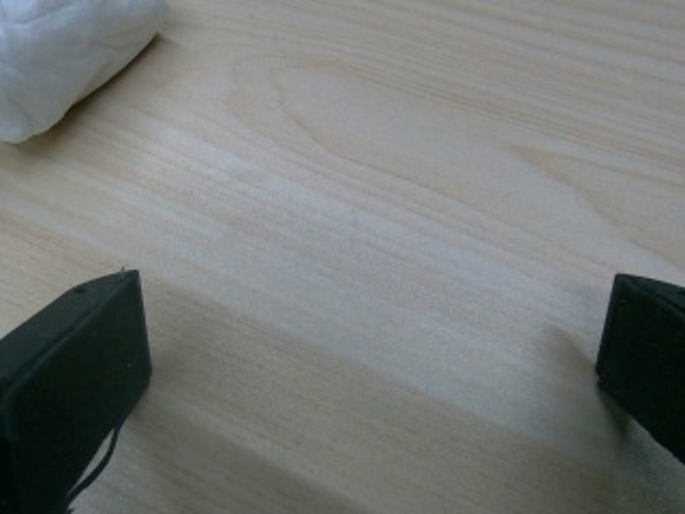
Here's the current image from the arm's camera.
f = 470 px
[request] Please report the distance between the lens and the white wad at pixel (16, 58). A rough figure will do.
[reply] 0.10 meters
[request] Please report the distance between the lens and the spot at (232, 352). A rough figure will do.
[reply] 0.10 meters
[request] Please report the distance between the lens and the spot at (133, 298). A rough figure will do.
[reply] 0.07 meters
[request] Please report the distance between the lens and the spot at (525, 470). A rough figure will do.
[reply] 0.09 meters
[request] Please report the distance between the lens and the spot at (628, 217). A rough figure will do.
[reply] 0.11 meters
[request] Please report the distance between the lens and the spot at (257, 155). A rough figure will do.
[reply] 0.12 meters
